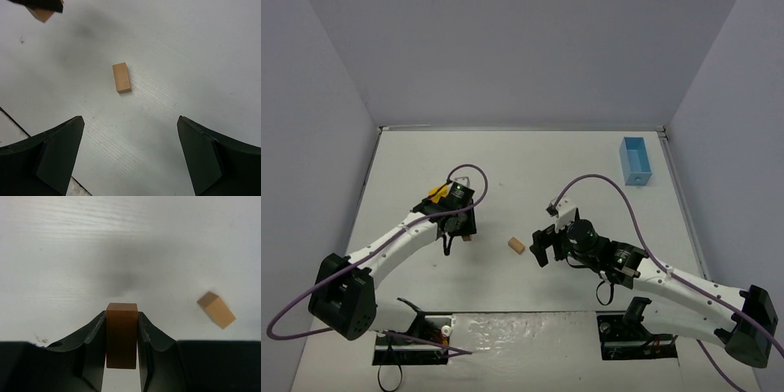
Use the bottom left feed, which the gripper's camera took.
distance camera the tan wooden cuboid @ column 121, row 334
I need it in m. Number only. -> 0.123
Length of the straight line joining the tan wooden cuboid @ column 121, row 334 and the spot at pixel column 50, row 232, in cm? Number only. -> 15.0
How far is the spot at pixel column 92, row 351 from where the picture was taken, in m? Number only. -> 0.076
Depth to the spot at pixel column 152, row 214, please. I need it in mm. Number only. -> 192
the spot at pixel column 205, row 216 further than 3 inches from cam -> Yes
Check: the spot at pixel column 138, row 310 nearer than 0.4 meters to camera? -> Yes
